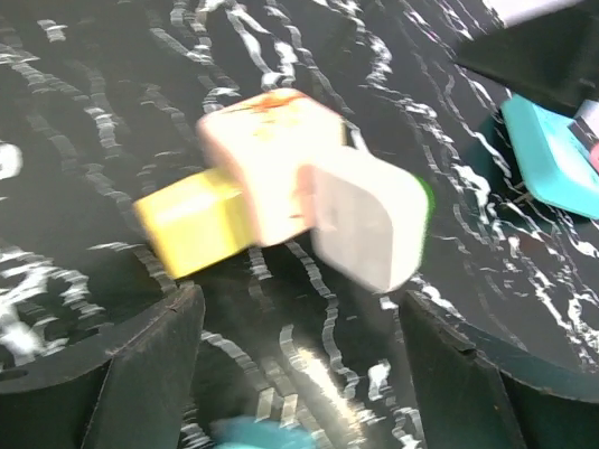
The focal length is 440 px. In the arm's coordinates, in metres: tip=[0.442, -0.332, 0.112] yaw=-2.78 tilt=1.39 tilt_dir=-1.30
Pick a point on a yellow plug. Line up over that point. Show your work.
Yellow plug: pixel (196, 222)
Where the gripper would land: (224, 366)
Error right in the image ≈ -0.032 m
Error up in the image ≈ 0.055 m
Image right, in the arm's axes = (cos(yaw), sin(yaw)) = (cos(-2.78), sin(-2.78)) = (-0.935, -0.354)
Image up, in the arm's axes = (-sin(yaw), cos(yaw)) = (0.354, -0.935)
Move = error right × image right + error up × image up = -0.032 × (-0.935, -0.354) + 0.055 × (0.354, -0.935) = (0.049, -0.040) m
New position = tip + move = (0.442, -0.332) + (0.049, -0.040) = (0.491, -0.372) m
Distance to move = √(0.049² + (-0.040)²) = 0.063 m
Lined up already (within 0.02 m)? 0.063 ≥ 0.02, so no
